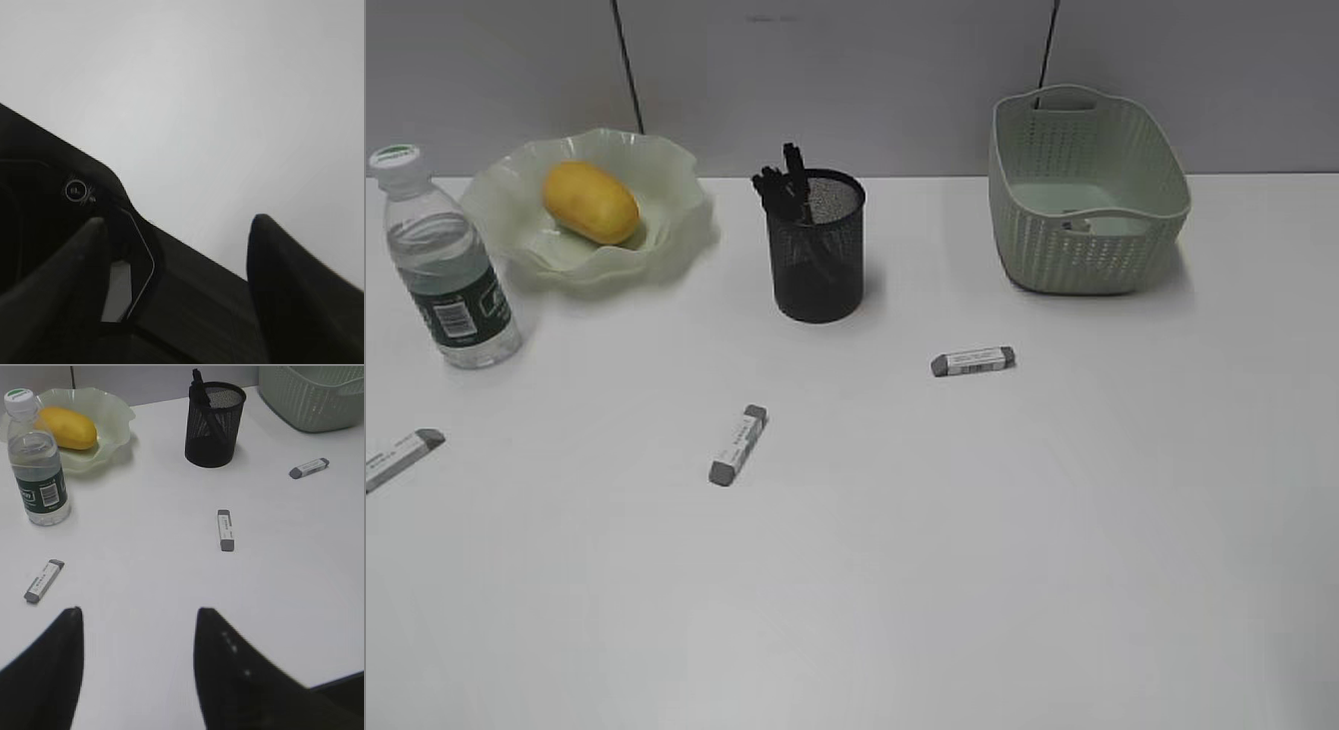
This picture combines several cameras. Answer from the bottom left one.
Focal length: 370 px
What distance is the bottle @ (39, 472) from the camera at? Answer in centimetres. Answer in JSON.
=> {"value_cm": 44.3}
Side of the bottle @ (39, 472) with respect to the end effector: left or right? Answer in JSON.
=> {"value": "left"}
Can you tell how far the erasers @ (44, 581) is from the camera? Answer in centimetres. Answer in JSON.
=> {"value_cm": 43.0}
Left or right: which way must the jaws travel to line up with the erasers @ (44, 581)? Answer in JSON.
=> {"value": "left"}
